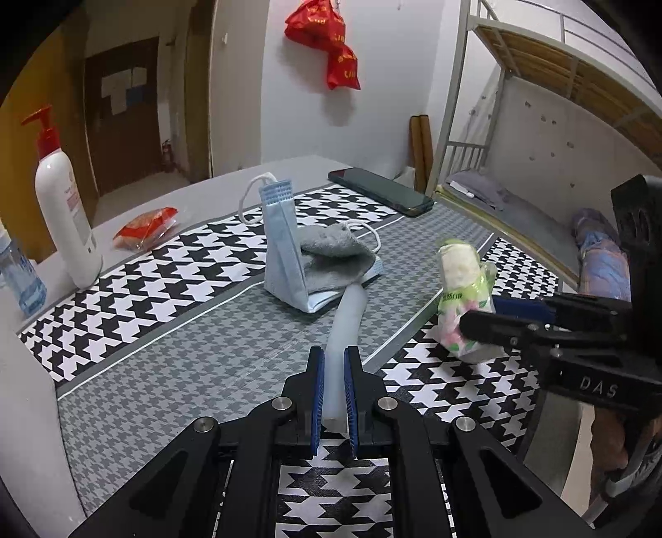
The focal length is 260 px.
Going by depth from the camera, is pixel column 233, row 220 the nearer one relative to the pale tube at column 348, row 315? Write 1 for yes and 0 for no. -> 0
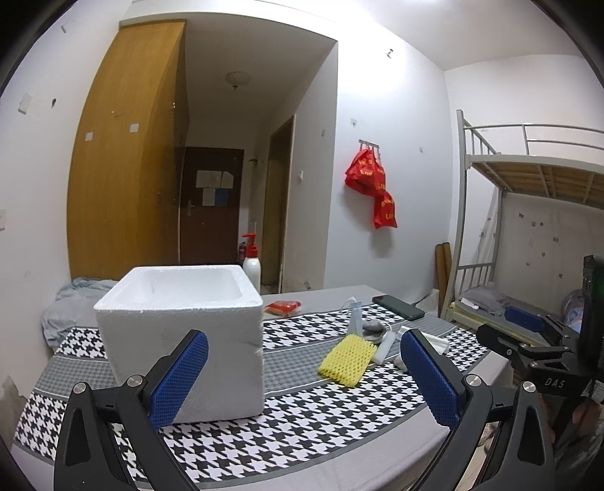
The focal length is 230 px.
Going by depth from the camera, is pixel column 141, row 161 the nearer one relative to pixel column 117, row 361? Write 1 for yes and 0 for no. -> 0
